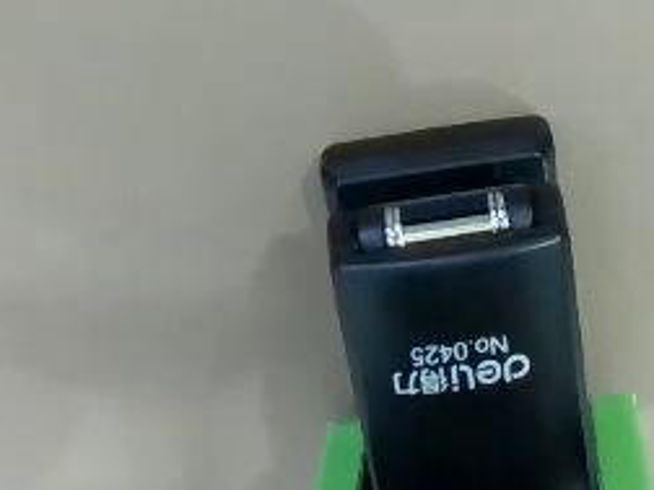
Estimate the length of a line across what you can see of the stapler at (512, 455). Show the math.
Real span: about 2.8 cm
Edges: (371, 476), (595, 443)
Span in pixels = sqrt((595 - 371)^2 + (476 - 443)^2) = 226 px
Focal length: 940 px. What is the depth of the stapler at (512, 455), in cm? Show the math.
Depth = focal length * real span / span in pixels = 940 * 2.8 / 226 = 11.6 cm
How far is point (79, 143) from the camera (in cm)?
13.6
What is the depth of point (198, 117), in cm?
13.5
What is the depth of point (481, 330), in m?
0.108
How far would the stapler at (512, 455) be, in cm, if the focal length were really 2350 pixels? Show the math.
Depth = focal length * real span / span in pixels = 2350 * 2.8 / 226 = 29.1 cm
